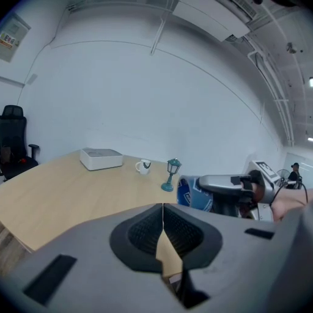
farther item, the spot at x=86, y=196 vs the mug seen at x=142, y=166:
the mug seen at x=142, y=166
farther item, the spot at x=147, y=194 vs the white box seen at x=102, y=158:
the white box seen at x=102, y=158
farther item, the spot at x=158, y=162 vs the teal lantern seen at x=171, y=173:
the spot at x=158, y=162
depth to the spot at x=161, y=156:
107.8 cm
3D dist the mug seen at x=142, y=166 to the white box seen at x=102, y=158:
26.7 cm
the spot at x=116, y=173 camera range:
56.2 cm
